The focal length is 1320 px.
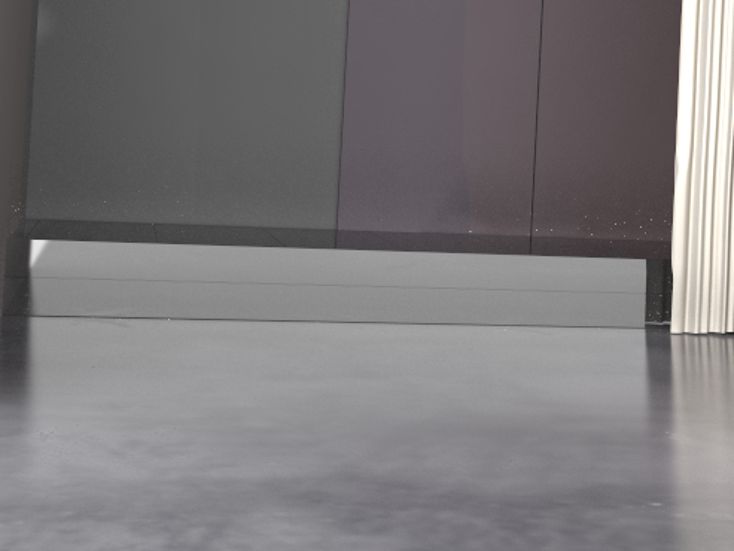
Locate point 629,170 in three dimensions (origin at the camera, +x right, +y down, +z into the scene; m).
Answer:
(1.35, -0.54, 6.75)

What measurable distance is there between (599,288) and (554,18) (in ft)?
5.26

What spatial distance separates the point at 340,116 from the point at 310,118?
15 cm

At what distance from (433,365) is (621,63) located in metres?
2.70

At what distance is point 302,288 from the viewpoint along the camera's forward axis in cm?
549

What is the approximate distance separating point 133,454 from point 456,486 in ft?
2.54

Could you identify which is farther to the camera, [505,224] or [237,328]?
[505,224]

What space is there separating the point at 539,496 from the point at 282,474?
23.2 inches

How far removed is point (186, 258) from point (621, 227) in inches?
97.3

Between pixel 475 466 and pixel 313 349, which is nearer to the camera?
pixel 475 466

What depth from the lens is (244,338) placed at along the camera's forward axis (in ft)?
16.4

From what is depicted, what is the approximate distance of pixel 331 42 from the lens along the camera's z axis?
6417mm

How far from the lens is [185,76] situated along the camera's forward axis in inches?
248

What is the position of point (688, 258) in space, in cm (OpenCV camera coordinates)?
(138, -7, 565)

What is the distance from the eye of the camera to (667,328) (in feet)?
19.1

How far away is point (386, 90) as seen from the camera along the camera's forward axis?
6.47 meters

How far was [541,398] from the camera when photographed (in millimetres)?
4147

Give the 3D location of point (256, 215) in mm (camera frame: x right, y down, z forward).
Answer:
(-535, -295, 6455)

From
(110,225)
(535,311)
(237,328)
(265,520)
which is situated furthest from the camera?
(110,225)

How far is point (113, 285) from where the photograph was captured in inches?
211

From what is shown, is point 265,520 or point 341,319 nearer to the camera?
point 265,520

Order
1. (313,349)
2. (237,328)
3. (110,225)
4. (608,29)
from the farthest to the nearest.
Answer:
(608,29)
(110,225)
(237,328)
(313,349)

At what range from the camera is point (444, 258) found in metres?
5.59
